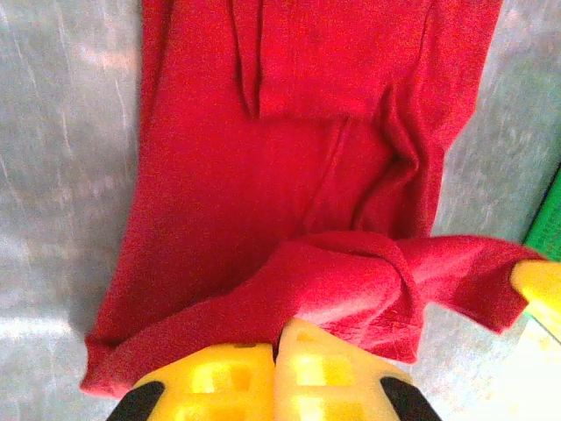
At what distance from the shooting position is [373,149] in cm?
21.7

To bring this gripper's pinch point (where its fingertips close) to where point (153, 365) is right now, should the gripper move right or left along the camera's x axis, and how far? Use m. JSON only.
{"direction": "left", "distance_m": 0.040}

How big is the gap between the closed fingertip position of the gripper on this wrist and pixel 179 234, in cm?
8.7

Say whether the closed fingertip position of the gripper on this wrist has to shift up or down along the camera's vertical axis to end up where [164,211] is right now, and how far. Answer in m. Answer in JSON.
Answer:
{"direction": "up", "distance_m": 0.035}

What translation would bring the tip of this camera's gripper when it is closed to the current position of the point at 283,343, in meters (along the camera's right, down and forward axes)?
(0.000, -0.005, -0.017)

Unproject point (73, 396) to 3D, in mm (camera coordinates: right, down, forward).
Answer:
(-99, 90, 166)

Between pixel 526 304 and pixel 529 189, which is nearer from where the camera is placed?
pixel 526 304

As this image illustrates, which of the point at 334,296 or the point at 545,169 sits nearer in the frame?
the point at 334,296

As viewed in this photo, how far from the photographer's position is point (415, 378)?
398 millimetres

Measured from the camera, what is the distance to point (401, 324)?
173mm

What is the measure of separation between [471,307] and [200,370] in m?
0.200

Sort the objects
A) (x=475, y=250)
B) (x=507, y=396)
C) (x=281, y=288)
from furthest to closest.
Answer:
(x=507, y=396) > (x=475, y=250) > (x=281, y=288)

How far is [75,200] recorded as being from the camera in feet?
0.459

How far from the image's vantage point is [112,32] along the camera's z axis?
5.07 inches

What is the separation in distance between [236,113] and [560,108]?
1.368 ft

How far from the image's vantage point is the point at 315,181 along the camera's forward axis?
0.199 m

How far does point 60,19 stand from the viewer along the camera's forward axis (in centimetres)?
11.9

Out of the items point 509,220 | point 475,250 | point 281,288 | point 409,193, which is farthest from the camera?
point 509,220

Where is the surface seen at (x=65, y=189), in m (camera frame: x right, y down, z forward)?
(-0.084, -0.009, 0.136)

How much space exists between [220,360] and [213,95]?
0.117 m

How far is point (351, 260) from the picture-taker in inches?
5.09

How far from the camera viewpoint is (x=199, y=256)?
171 millimetres

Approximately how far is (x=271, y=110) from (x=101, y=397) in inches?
6.61

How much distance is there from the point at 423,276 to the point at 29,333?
18.9cm

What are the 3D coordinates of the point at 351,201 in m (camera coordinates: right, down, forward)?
(0.048, -0.006, 0.221)

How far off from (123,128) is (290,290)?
0.098 metres

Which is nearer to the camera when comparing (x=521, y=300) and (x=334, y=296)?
(x=334, y=296)
